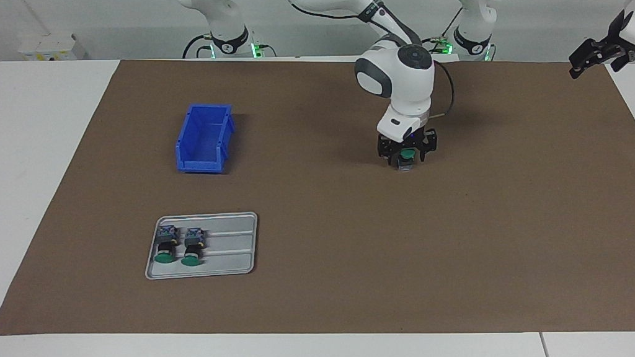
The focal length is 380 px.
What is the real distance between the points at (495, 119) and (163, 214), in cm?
92.2
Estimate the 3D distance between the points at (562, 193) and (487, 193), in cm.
19.5
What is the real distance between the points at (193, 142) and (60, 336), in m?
0.492
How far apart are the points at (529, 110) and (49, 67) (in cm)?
149.1
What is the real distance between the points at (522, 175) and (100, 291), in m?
1.031
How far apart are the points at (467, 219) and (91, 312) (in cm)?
85.3
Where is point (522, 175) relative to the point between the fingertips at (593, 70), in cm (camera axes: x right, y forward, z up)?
-5.0, 21.4, -23.8
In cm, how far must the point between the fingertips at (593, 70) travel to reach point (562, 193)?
34.2
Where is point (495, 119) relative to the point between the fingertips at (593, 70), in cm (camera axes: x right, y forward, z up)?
-8.1, 32.0, -8.7
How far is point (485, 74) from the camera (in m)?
1.212
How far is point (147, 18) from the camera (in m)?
1.816
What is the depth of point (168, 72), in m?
1.204
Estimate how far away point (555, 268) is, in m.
0.864
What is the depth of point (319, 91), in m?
1.167
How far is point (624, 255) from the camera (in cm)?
88.7
